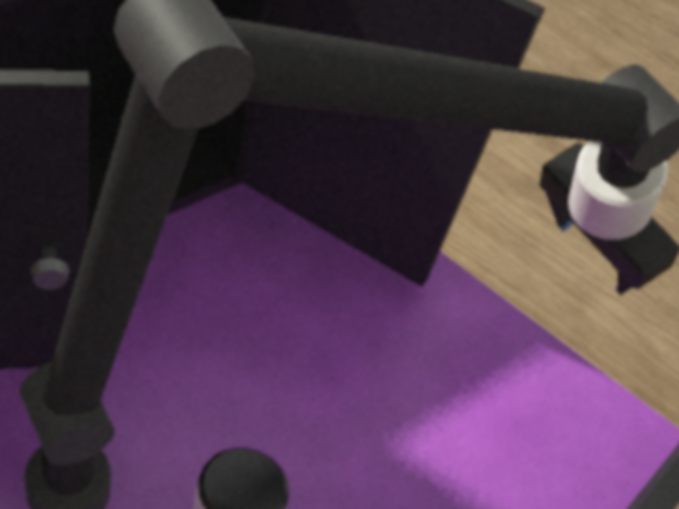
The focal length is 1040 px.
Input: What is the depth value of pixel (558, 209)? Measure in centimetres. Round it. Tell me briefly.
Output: Roughly 96 centimetres.
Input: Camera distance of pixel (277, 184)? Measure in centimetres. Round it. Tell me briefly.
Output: Its depth is about 105 centimetres.
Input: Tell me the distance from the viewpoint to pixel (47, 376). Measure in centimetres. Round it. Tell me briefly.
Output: The depth is 72 centimetres.
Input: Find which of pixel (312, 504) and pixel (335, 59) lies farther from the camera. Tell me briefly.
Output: pixel (312, 504)
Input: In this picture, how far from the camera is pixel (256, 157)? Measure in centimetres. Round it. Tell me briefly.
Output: 104 centimetres from the camera.
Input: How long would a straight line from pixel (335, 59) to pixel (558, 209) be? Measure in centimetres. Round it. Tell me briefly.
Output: The distance is about 45 centimetres.
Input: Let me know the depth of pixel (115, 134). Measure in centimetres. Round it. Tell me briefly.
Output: 107 centimetres from the camera.
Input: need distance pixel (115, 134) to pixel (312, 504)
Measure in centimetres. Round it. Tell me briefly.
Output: Somewhere around 44 centimetres.
